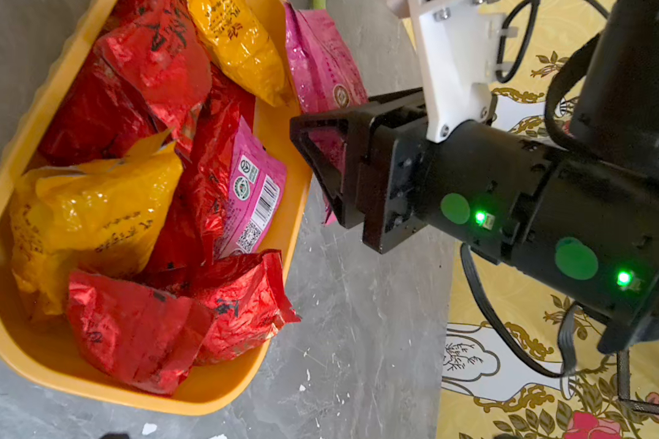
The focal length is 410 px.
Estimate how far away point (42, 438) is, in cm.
21.0
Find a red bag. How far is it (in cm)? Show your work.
Pixel: (138, 330)
Endpoints: (68, 316), (197, 352)
Size in the image = sqrt((197 - 68)**2 + (352 - 316)**2) = 134 px
Physical size ~ 5.2 cm
Depth = focal length * physical size / size in the image = 410 * 5.2 / 134 = 15.9 cm
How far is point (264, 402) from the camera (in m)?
0.35
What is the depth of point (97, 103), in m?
0.18
